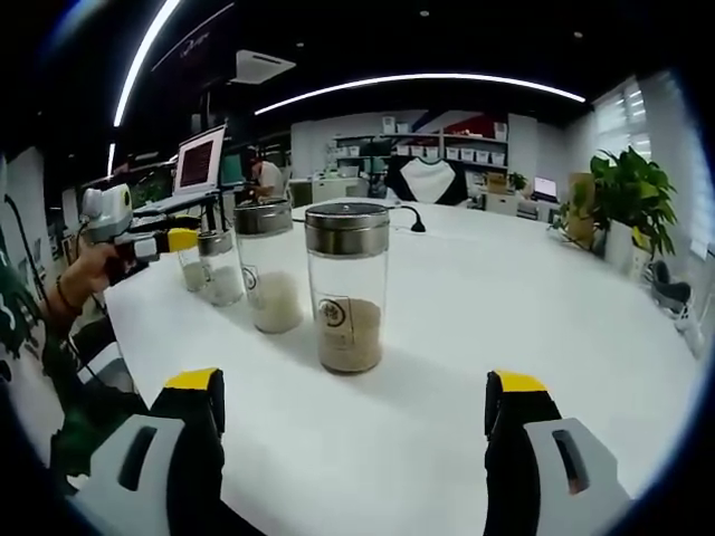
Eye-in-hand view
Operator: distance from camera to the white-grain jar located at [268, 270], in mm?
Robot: 193 millimetres
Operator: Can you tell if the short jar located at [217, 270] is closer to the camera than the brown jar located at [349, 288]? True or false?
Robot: false
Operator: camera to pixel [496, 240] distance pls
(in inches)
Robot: 20.3 inches
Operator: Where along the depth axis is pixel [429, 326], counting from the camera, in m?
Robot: 0.224 metres
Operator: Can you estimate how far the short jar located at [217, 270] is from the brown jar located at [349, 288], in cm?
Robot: 18.7 centimetres
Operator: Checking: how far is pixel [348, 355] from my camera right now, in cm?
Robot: 16.2 centimetres
